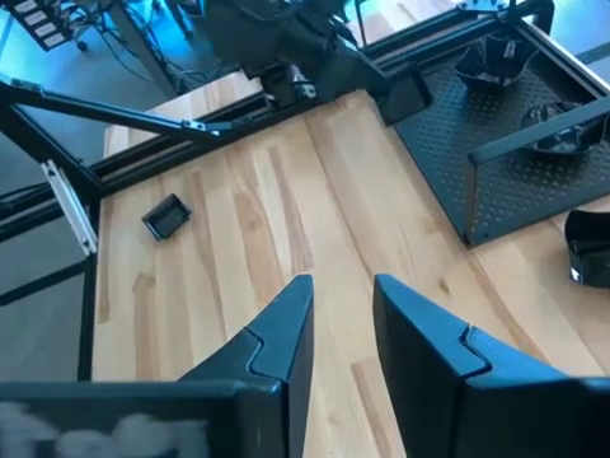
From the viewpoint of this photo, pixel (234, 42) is 362 mm away.
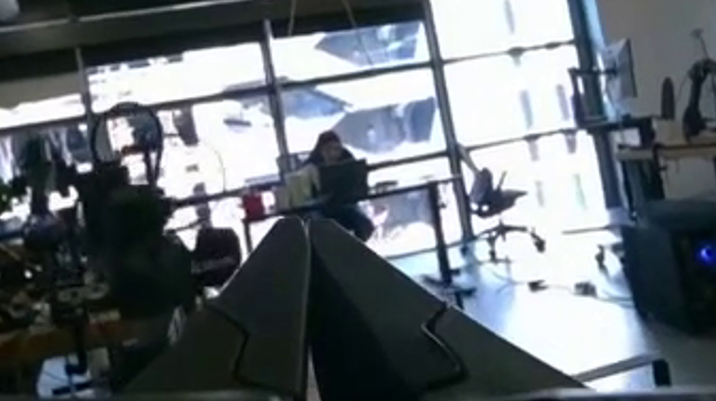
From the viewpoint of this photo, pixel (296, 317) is 74 mm away.
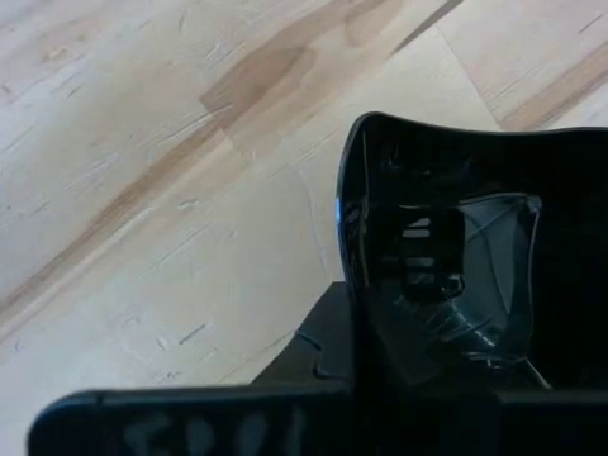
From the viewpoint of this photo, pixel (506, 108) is 114 mm away.
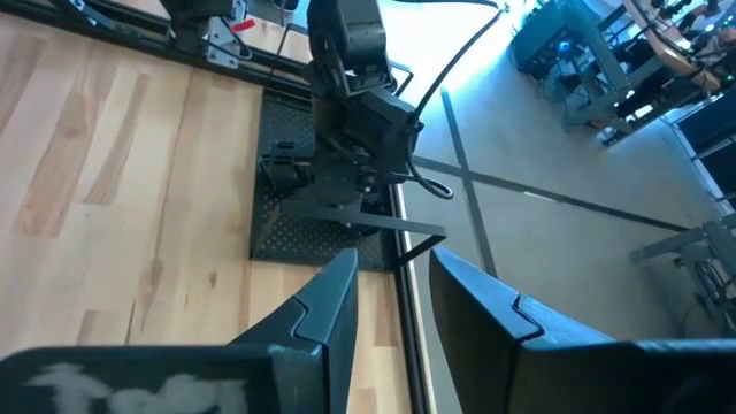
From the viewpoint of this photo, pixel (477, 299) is 75 mm away.
